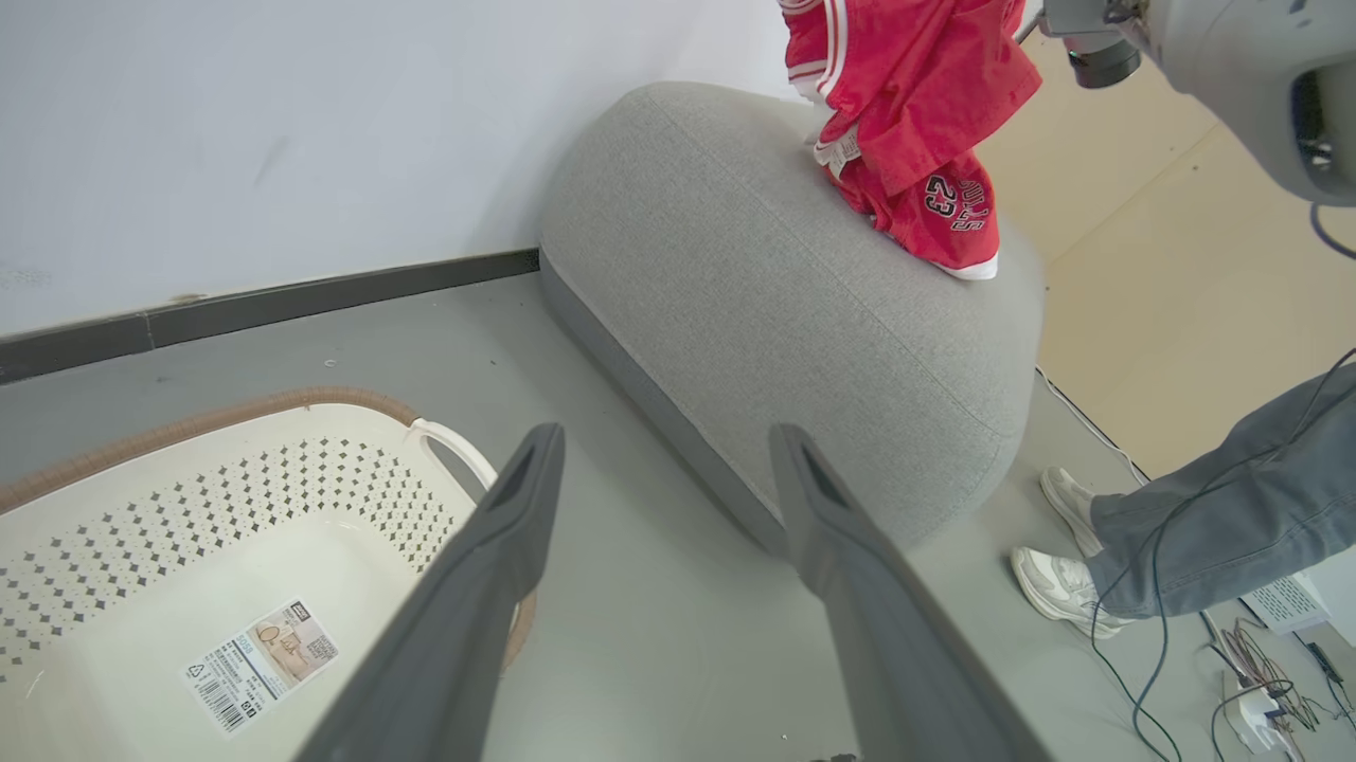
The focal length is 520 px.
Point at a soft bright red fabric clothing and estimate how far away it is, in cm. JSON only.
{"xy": [922, 94], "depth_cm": 41.0}
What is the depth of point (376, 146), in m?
0.432
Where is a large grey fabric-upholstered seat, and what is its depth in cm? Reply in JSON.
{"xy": [762, 318], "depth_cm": 47.7}
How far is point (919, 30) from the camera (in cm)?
39.2
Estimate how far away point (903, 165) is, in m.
0.436
